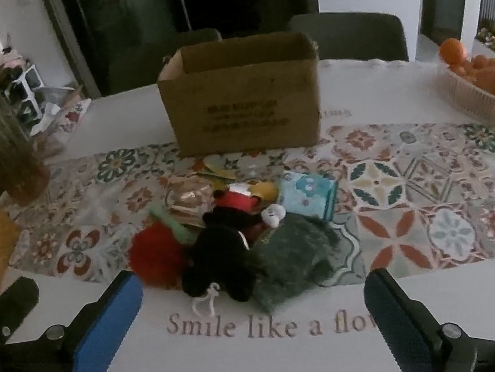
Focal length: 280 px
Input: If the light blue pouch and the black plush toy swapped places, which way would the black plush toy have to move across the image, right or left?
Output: right
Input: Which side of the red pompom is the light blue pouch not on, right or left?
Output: left
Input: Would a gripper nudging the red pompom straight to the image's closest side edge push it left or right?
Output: left
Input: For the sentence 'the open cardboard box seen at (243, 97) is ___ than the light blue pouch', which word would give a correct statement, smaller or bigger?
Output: bigger
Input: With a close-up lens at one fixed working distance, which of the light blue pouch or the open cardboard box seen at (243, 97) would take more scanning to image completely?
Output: the open cardboard box
